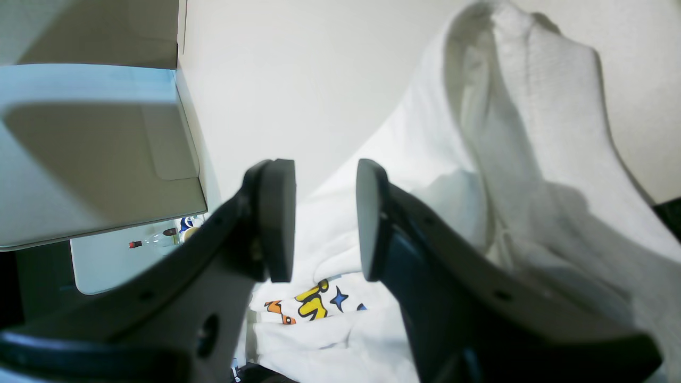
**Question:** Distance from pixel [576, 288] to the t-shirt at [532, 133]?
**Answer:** 2.7 inches

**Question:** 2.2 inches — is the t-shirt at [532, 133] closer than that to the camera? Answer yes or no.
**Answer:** no

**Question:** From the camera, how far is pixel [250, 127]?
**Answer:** 16.2 inches

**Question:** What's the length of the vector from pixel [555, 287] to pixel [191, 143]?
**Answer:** 30.5 inches

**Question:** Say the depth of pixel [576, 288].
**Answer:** 4.8 inches

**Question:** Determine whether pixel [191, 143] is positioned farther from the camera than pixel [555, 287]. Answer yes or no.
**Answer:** yes

